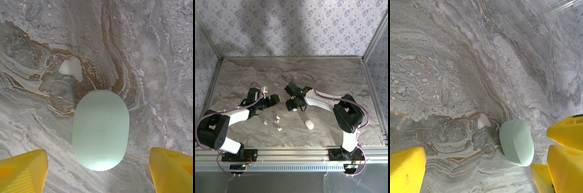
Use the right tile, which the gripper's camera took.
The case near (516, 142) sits 11.1cm from the gripper's fingertips.
